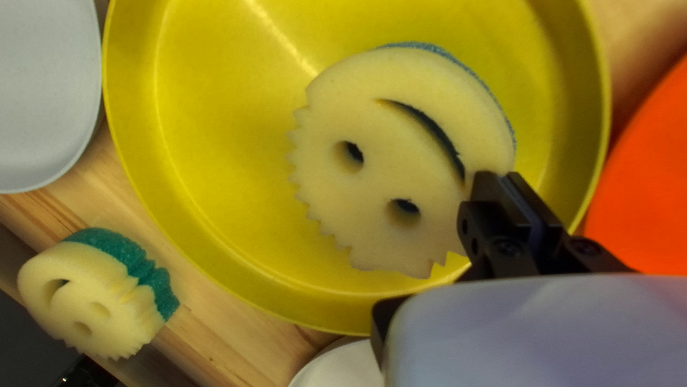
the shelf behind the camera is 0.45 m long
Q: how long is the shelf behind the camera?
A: 0.45 m
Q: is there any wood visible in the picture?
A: yes, the table surface
Q: 10 centimetres — is the yellow plate located at (x=215, y=134) closer than that to the camera?
A: No
Q: Is the surface at (x=396, y=229) less than 40 centimetres away from where the picture was taken?
A: Yes
Q: Which of the yellow smiley-face sponge located at (x=386, y=161) and the surface at (x=284, y=372) is the camera farther from?
A: The surface at (x=284, y=372)
Q: Next, the distance between the surface at (x=400, y=139) and the surface at (x=454, y=261).
A: 10.8 centimetres
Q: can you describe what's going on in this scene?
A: a gripper with black jaws is reaching over a round yellow dish that has a pale sponge with a face cut into it. another face sponge with a green scrubbing side sits on the wooden surface nearby. there are also parts of white dishes and something bright orange around the edges.
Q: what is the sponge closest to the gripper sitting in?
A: the yellow dish
